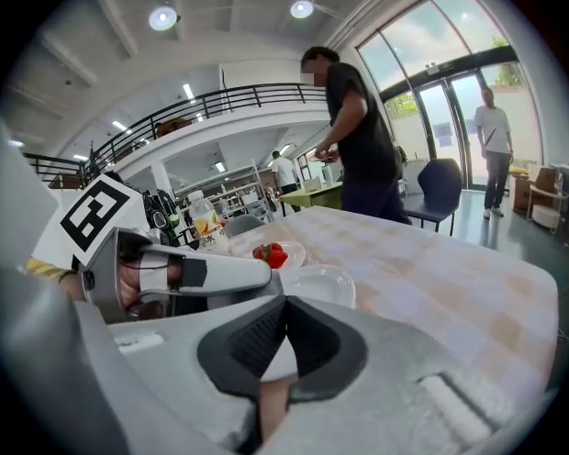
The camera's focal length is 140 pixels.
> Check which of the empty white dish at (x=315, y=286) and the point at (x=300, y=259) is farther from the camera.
point at (x=300, y=259)
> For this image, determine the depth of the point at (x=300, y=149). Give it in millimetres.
4828
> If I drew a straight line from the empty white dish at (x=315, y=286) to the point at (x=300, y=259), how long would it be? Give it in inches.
2.9
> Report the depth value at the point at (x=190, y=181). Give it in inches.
150.7
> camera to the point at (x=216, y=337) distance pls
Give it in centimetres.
5.0
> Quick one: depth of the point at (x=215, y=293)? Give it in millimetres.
88
